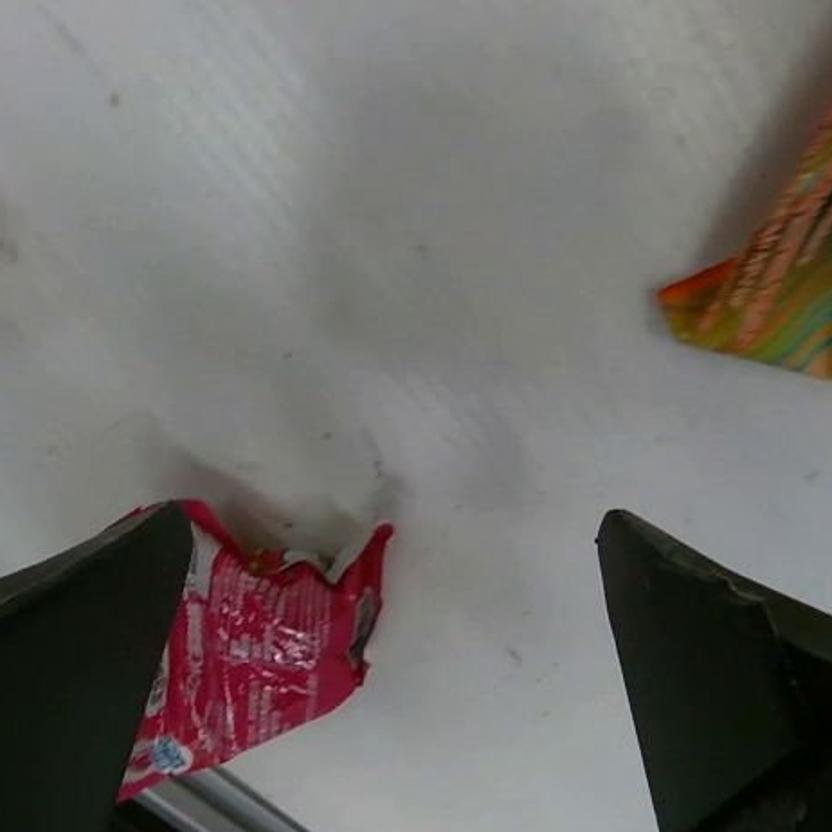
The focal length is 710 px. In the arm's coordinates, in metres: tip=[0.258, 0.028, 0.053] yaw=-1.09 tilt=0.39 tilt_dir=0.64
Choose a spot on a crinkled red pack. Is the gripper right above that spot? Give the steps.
Crinkled red pack: pixel (260, 651)
Going straight down, the gripper lands at: (408, 432)
Offset right in the picture ~ -0.036 m
Offset up in the picture ~ -0.050 m
Picture right, in the arm's axes = (cos(yaw), sin(yaw)) = (cos(-1.09), sin(-1.09)) = (0.462, -0.887)
Picture up, in the arm's axes = (-sin(yaw), cos(yaw)) = (0.887, 0.462)
Move = offset right * picture right + offset up * picture up = -0.036 * (0.462, -0.887) + (-0.050) * (0.887, 0.462) = (-0.061, 0.009) m
Target = tip + move = (0.258, 0.028) + (-0.061, 0.009) = (0.197, 0.037) m
Length of the move = sqrt((-0.061)**2 + 0.009**2) = 0.062 m
Lined up (within 0.02 m)? 0.062 >= 0.02, so no
